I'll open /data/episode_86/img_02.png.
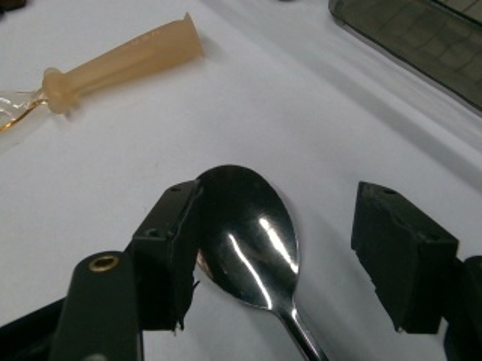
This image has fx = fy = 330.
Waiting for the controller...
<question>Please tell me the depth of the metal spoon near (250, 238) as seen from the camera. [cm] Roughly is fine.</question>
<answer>10</answer>
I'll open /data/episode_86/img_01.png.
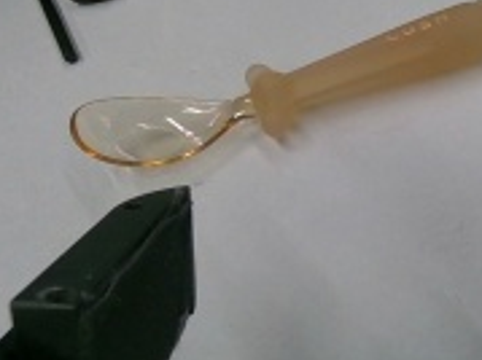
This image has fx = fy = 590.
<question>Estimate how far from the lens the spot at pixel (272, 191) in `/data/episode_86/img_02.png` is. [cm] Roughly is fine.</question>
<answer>10</answer>
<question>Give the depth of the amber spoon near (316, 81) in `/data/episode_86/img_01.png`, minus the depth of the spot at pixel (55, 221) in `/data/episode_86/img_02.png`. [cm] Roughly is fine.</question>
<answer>4</answer>
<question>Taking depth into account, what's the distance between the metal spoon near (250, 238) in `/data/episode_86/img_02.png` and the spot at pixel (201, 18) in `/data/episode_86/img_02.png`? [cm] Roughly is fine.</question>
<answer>14</answer>
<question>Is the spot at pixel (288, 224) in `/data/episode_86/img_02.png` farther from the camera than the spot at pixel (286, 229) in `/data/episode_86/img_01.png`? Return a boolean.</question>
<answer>False</answer>
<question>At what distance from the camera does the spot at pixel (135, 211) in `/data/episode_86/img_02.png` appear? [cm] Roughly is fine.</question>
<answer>13</answer>
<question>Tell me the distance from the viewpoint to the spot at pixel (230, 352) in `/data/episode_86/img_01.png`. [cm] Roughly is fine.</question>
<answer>14</answer>
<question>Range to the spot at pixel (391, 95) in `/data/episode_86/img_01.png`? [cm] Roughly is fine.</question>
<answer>17</answer>
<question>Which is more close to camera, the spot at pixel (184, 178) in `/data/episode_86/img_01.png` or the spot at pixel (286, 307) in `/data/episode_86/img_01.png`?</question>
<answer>spot at pixel (286, 307) in `/data/episode_86/img_01.png`</answer>
